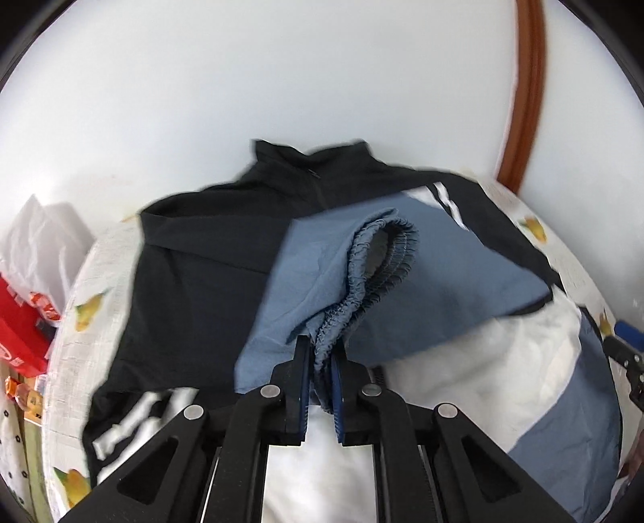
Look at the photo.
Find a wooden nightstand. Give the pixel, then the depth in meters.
I can't answer that: there isn't a wooden nightstand in the photo.
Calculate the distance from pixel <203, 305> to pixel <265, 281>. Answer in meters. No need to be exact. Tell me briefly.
Estimated: 0.07 m.
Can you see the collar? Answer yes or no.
yes
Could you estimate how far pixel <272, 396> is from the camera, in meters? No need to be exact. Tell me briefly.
Close to 0.07 m.
